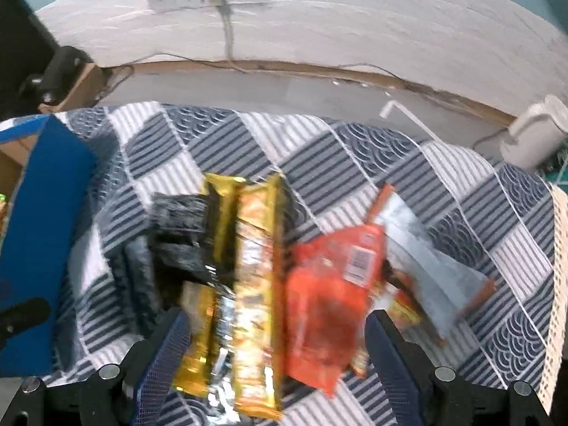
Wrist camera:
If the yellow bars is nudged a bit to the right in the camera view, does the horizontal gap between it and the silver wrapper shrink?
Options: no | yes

yes

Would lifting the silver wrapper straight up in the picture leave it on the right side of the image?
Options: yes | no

yes

